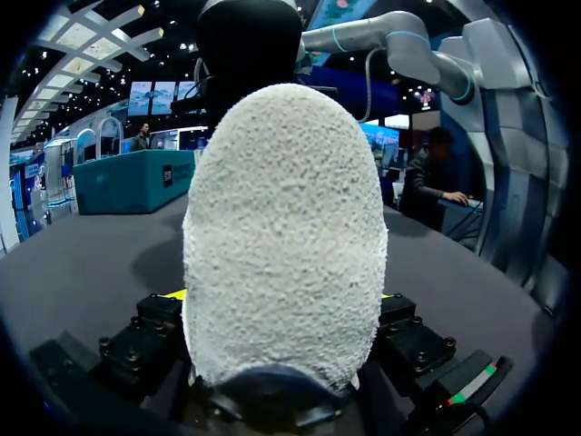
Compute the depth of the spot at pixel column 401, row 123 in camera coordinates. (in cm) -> 344.6
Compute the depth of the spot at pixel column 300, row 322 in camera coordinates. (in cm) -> 4.7
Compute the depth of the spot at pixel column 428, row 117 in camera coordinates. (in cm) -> 280.3
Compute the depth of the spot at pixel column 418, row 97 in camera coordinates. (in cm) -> 287.3
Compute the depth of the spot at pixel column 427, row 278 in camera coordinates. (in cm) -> 17.0
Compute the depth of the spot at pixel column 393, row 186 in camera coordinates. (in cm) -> 152.4
